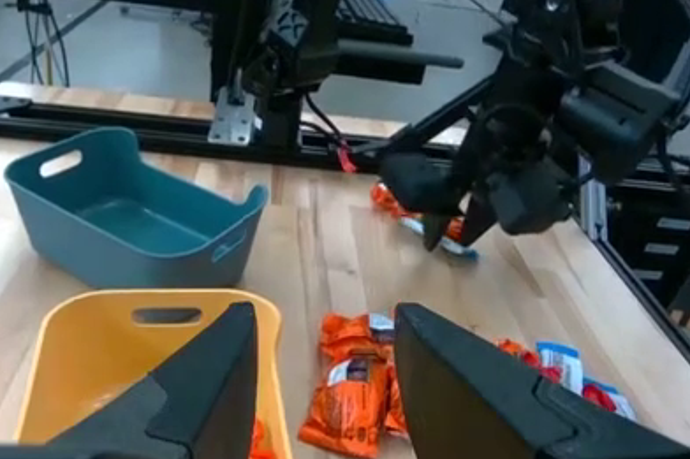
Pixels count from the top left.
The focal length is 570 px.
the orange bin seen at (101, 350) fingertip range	298 mm
